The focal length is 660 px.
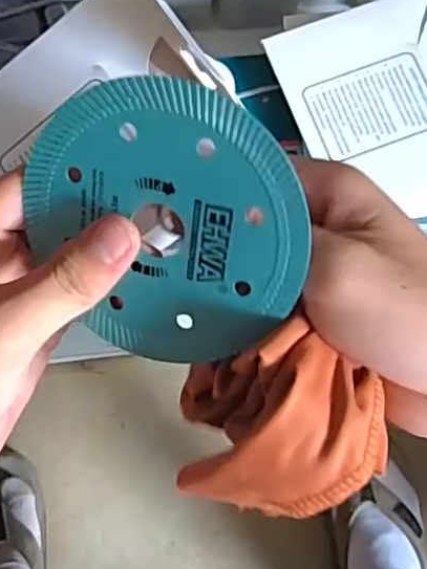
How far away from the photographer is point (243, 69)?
0.40 metres

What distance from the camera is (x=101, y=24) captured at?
1.138 ft

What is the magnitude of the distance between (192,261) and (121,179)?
37 mm

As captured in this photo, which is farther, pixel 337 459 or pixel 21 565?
pixel 21 565

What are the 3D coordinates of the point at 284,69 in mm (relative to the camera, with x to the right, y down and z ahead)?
(43, -131, 394)

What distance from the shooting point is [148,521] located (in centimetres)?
77.0

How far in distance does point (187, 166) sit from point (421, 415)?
0.12 metres

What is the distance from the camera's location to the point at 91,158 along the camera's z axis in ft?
0.72

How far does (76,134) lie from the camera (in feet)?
0.72

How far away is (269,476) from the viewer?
8.87 inches

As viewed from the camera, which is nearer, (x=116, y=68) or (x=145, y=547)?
(x=116, y=68)

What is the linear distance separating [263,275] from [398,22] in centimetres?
26.0

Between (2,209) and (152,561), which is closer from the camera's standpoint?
(2,209)

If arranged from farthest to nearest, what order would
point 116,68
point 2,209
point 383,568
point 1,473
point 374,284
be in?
point 1,473
point 383,568
point 116,68
point 2,209
point 374,284

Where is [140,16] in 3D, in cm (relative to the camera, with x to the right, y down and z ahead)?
(-3.9, -14.4, 34.3)

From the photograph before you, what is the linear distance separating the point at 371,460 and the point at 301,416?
0.03 meters

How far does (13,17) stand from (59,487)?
549mm

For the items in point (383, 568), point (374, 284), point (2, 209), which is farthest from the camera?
point (383, 568)

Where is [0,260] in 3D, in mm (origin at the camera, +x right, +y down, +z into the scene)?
(-81, -9, 249)

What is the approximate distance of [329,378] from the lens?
22.4cm

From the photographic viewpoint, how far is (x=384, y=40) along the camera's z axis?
398 mm

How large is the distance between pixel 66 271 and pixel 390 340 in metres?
0.11

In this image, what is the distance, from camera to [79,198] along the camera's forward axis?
228mm
